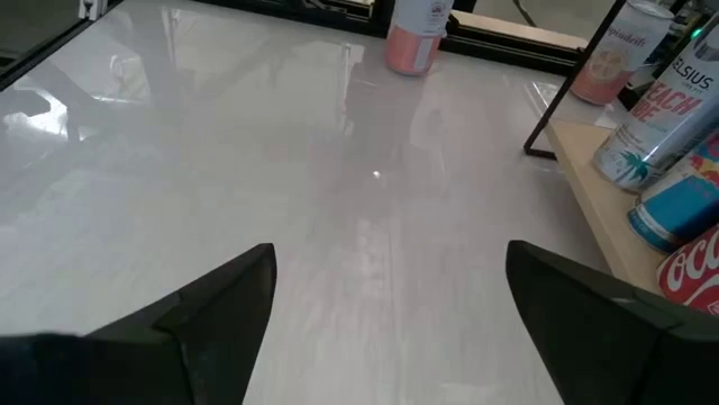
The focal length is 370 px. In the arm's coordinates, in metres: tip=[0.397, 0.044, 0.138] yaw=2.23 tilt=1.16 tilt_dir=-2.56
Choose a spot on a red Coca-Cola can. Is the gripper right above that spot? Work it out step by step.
Red Coca-Cola can: pixel (688, 271)
Spot straight below the gripper: below the picture
Gap right in the picture ≈ 0.205 m
Gap up in the picture ≈ 0.062 m
Picture right, in the arm's axes = (cos(yaw), sin(yaw)) = (cos(2.23), sin(2.23)) = (-0.612, 0.790)
Picture up, in the arm's axes = (-sin(yaw), cos(yaw)) = (-0.790, -0.612)
Move = gap right × picture right + gap up × picture up = 0.205 × (-0.612, 0.790) + 0.062 × (-0.790, -0.612) = (-0.174, 0.124) m
Target = tip + move = (0.397, 0.044) + (-0.174, 0.124) = (0.223, 0.168) m
Length of the move = √((-0.174)² + 0.124²) = 0.214 m
Lined up (within 0.02 m)? 0.214 ≥ 0.02, so no
